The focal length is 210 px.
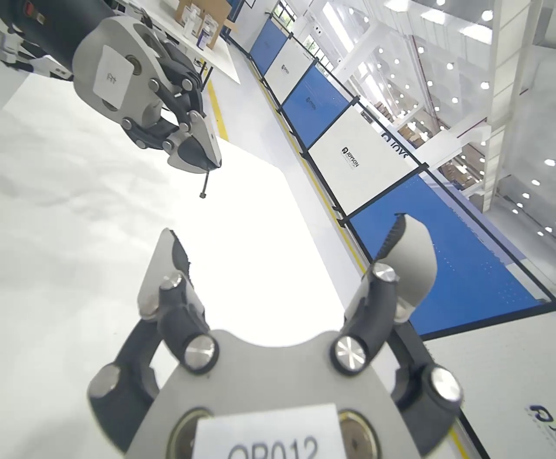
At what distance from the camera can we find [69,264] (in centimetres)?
20.1

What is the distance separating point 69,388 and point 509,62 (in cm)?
562.9

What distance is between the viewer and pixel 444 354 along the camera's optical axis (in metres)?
1.647

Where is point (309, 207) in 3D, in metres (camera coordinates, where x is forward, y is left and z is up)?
(2.315, -0.348, 0.159)

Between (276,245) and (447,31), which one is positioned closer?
(276,245)

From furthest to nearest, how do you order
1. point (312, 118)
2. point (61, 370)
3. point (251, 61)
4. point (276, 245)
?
point (251, 61) → point (312, 118) → point (276, 245) → point (61, 370)

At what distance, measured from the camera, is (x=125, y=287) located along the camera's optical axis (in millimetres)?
222

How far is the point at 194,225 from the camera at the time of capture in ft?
1.087

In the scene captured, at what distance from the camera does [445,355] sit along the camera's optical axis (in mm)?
1638

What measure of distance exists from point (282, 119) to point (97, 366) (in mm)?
4077

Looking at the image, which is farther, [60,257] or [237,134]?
[237,134]

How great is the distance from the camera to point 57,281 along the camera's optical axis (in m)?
0.188

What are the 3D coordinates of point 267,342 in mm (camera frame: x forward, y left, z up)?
(298, 21, -188)

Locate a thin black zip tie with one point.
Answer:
(204, 184)

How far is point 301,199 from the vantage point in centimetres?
226.9

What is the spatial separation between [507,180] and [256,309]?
7942mm

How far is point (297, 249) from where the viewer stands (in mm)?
500

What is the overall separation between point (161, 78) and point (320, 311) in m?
0.452
